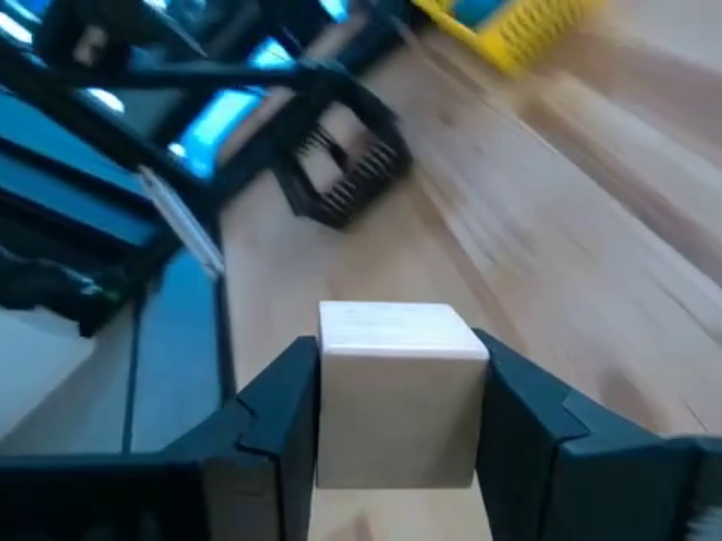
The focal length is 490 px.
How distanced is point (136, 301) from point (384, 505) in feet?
1.70

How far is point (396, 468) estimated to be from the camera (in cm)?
9.3

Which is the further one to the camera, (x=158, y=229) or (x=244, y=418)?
(x=158, y=229)

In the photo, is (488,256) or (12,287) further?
(12,287)

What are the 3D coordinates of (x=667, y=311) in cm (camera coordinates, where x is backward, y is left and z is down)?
(-24.6, -15.1, 2.0)

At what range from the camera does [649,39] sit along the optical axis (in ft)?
1.09

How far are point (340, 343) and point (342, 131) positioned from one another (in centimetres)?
39.9

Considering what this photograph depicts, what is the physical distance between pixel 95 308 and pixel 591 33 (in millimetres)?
665

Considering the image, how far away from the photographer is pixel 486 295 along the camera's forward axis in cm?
31.6

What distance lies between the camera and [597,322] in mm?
264

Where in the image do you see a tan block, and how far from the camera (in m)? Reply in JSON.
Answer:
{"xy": [399, 394], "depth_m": 0.089}

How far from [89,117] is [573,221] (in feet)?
1.58

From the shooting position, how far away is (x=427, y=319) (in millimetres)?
106

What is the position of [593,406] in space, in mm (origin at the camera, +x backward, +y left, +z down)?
(-72, -34, 20)

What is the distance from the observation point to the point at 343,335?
93 mm

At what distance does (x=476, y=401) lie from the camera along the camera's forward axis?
8.8 cm

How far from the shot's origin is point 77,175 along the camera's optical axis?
2.61 meters

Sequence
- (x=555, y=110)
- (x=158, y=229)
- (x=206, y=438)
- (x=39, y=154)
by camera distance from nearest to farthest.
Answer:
(x=206, y=438), (x=555, y=110), (x=158, y=229), (x=39, y=154)
